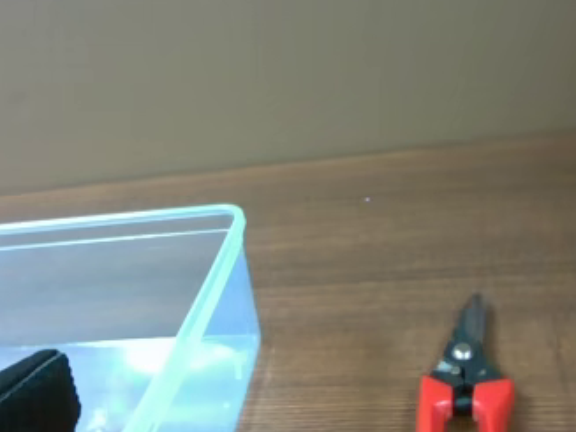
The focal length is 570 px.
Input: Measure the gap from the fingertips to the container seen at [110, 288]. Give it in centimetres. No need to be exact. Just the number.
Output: 33
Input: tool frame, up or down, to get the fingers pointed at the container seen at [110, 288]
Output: down
